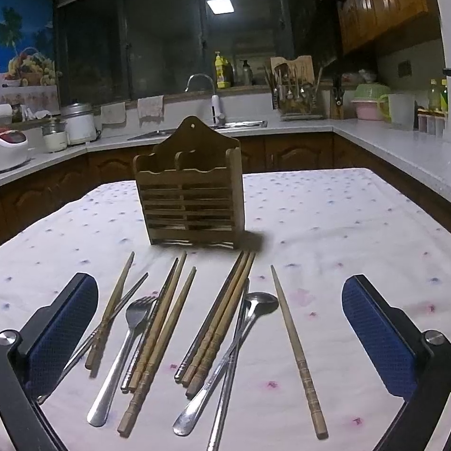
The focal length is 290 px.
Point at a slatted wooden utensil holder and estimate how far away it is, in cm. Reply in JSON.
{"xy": [189, 178], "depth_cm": 39.5}
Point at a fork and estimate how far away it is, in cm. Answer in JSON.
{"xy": [137, 311], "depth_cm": 28.4}
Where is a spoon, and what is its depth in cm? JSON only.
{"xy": [261, 303], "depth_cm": 28.3}
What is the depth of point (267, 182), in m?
0.703
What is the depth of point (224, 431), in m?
0.146
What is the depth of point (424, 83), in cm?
119.8
